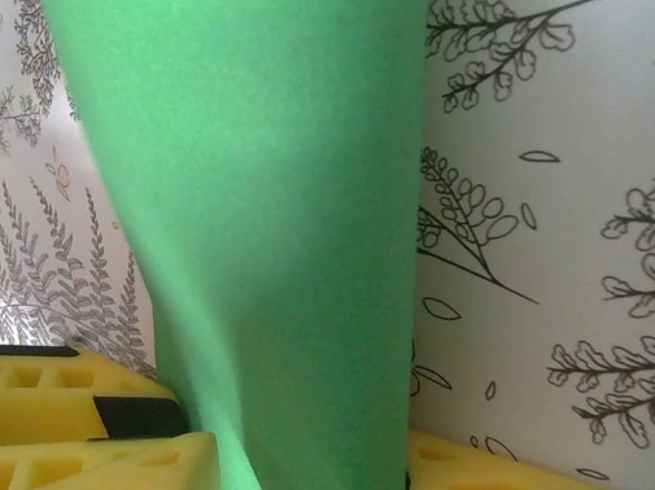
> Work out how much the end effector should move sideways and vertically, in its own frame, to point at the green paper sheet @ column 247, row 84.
Left 0.008 metres / up 0.064 metres.
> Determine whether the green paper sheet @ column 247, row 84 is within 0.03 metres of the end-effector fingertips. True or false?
False.
